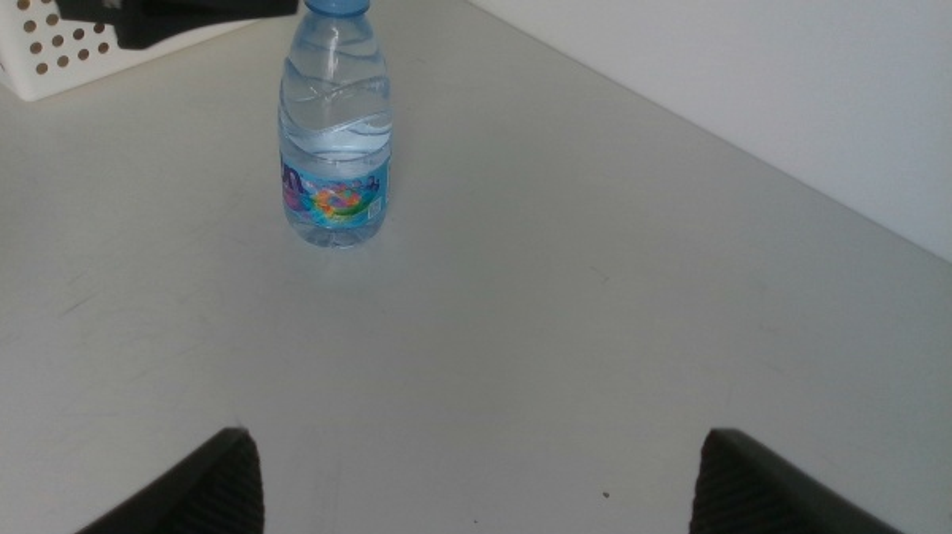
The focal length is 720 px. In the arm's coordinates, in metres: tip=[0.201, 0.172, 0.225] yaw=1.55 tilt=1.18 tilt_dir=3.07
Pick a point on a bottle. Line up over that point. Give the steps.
Bottle: pixel (337, 87)
Spot straight below the gripper: below the image
Error right in the image ≈ -0.055 m
Error up in the image ≈ 0.284 m
Image right, in the arm's axes = (cos(yaw), sin(yaw)) = (cos(1.55), sin(1.55)) = (0.021, 1.000)
Image up, in the arm's axes = (-sin(yaw), cos(yaw)) = (-1.000, 0.021)
Move = error right · image right + error up · image up = -0.055 · (0.021, 1.000) + 0.284 · (-1.000, 0.021) = (-0.285, -0.049) m
Goal = tip + move = (0.201, 0.172) + (-0.285, -0.049) = (-0.084, 0.123) m
Distance to move = √((-0.285)² + (-0.049)²) = 0.289 m
Already lined up (within 0.02 m)? 0.289 ≥ 0.02, so no
